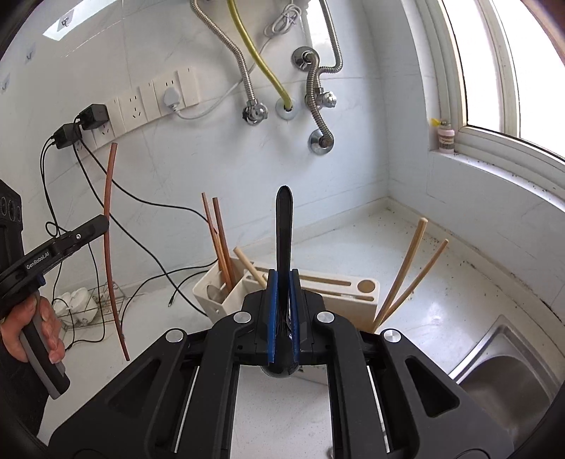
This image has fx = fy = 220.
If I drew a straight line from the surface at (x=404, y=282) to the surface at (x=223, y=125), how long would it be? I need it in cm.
My estimate is 49.5 cm.

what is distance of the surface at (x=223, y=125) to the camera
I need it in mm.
Roughly 411 mm.

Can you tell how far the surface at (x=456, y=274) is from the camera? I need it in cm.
Looks like 34.2 cm.

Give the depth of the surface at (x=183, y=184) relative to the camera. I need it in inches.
The camera is 17.3 in from the surface at (x=183, y=184).

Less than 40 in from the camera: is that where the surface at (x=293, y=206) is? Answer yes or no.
Yes

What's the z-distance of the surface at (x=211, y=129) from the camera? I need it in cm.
Its depth is about 40.7 cm.

